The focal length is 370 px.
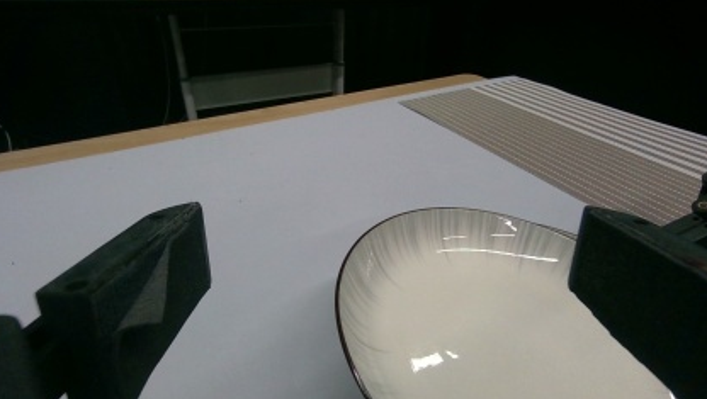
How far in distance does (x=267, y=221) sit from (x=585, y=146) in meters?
0.386

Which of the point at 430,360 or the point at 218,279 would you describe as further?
the point at 218,279

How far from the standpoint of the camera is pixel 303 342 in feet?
0.708

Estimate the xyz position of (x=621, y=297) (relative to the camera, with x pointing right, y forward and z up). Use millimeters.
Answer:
(55, 76, -20)

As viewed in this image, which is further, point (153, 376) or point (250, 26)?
point (250, 26)

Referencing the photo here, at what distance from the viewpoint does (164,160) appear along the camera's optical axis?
1.263 feet

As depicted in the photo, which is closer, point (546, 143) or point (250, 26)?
point (546, 143)

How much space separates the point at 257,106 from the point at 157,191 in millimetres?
1482

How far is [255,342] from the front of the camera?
0.703ft

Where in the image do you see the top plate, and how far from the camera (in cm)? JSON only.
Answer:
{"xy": [475, 308], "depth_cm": 22.9}

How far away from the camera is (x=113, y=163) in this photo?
375mm

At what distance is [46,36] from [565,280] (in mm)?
1709

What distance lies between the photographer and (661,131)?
0.495m

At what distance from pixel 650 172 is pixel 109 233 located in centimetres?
53.0

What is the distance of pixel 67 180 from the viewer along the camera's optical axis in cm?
34.5

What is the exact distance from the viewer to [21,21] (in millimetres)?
1233

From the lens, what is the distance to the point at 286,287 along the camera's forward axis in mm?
249

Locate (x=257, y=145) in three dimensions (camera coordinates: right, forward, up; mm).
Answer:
(-109, 419, 62)
